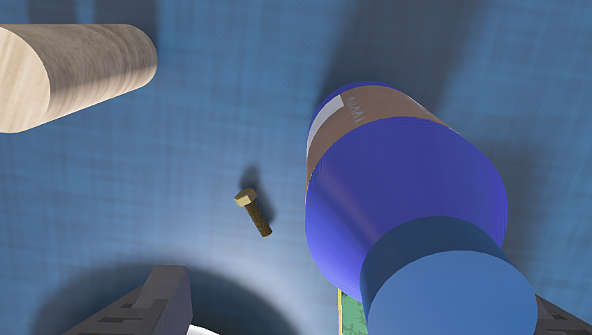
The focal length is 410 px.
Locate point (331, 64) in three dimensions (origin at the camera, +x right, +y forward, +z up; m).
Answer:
(0.016, 0.180, 0.045)

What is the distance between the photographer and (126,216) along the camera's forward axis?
0.683ft

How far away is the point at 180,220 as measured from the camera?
208mm

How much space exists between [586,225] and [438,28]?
0.124 metres

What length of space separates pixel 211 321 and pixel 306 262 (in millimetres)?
66

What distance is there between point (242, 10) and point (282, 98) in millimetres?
41

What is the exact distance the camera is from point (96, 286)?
22.3 centimetres

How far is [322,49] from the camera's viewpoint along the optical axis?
7.00 inches

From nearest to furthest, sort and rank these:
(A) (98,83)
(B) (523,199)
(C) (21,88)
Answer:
(C) (21,88) → (A) (98,83) → (B) (523,199)

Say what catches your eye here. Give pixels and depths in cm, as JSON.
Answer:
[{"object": "cylinder", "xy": [68, 69], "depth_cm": 11.5}, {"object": "bolt", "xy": [253, 211], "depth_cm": 19.7}, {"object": "bottle", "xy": [410, 219], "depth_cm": 8.3}]

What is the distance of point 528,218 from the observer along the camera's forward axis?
20.1 centimetres

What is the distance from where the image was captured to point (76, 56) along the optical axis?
120 mm

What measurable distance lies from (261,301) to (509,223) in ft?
0.440

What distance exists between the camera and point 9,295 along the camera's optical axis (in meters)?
0.227

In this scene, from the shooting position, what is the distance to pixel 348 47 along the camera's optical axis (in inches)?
6.97

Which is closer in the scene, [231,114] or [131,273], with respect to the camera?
[231,114]

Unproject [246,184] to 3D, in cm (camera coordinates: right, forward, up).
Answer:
(-2.4, 20.0, -0.8)

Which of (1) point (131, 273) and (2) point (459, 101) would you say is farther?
(1) point (131, 273)
